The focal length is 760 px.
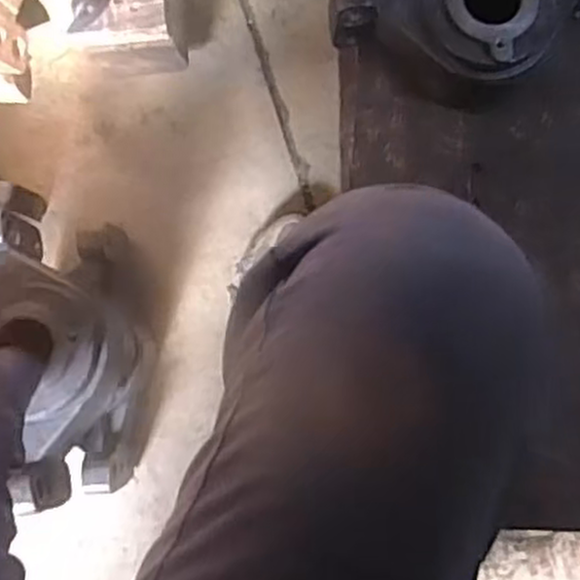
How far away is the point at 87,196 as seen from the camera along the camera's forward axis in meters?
0.759

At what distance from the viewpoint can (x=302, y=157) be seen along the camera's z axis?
2.481 feet

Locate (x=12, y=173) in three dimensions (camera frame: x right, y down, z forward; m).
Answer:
(-0.272, -0.115, 0.761)

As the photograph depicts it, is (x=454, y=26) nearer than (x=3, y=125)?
Yes

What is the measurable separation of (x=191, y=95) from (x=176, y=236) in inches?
5.73

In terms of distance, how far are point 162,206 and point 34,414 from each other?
264mm

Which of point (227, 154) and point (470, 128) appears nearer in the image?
point (470, 128)

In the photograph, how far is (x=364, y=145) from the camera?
63.5 cm

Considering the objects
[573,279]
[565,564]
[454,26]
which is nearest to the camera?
[454,26]

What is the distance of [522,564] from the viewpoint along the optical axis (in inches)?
28.92

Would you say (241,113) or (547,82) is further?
(241,113)

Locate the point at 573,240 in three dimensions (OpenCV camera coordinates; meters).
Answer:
(0.241, -0.042, 0.626)

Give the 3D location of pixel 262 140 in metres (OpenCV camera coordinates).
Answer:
(-0.028, -0.151, 0.758)

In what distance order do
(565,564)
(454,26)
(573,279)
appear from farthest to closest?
1. (565,564)
2. (573,279)
3. (454,26)

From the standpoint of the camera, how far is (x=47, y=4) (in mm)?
598

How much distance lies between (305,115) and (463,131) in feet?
0.627

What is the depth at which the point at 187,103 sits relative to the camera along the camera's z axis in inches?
30.09

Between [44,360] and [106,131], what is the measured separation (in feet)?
0.949

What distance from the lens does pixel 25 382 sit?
1.771ft

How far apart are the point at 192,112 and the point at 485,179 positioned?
1.010 feet

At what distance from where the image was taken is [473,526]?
302 mm

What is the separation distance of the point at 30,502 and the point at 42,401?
0.237ft

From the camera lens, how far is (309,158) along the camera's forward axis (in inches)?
29.75
